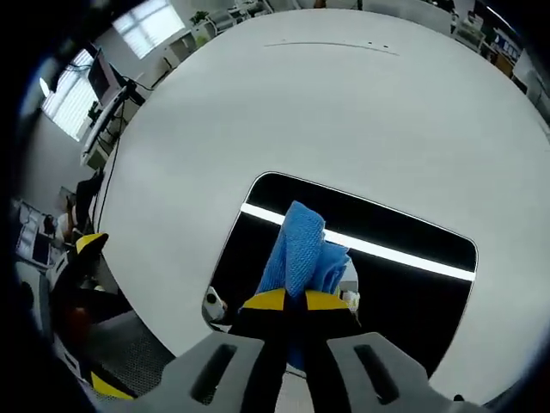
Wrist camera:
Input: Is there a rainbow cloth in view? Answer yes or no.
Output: No.
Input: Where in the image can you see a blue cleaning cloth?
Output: [296, 249]
